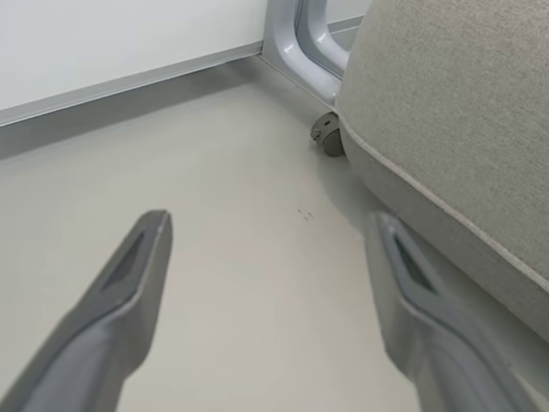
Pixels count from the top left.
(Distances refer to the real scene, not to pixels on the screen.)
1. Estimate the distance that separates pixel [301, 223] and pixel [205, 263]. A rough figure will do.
Roughly 0.13 meters.
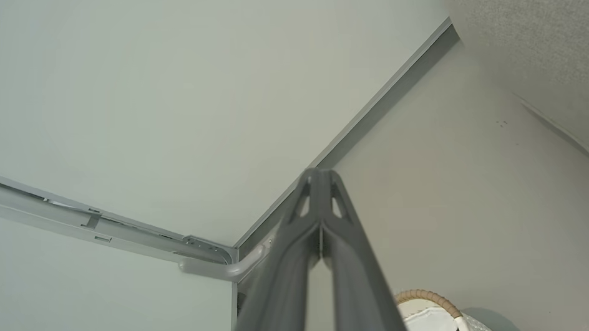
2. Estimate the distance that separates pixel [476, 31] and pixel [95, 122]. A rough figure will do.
Roughly 0.74 meters.
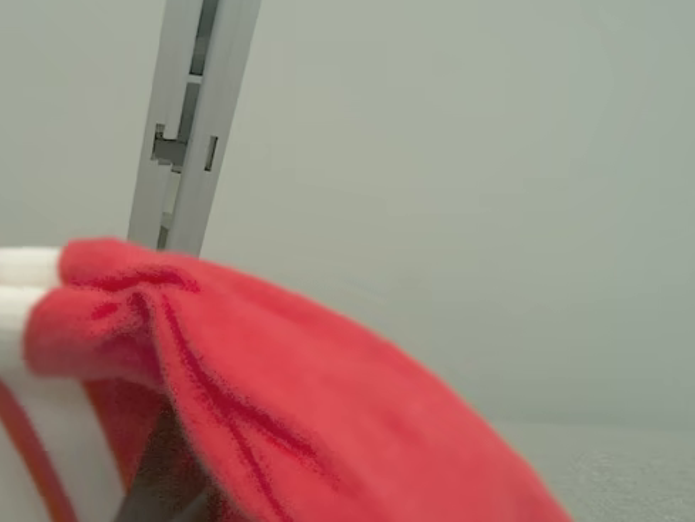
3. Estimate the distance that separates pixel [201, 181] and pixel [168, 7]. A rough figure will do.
Roughly 0.17 meters.
